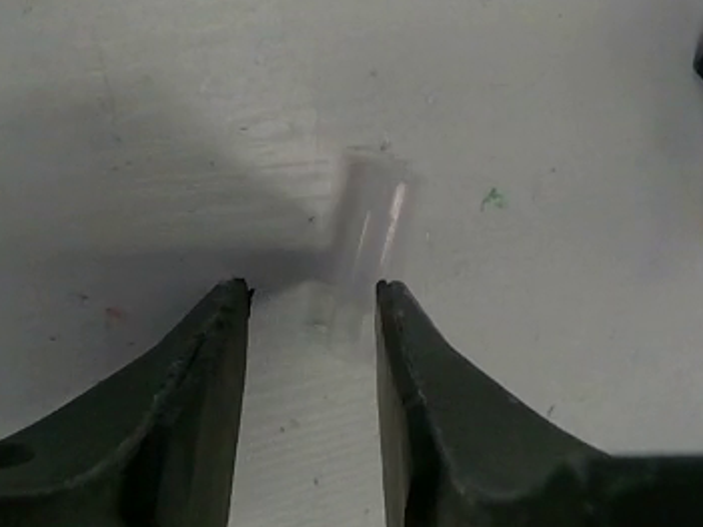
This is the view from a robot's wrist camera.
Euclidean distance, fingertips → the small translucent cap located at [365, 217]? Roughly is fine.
2 centimetres
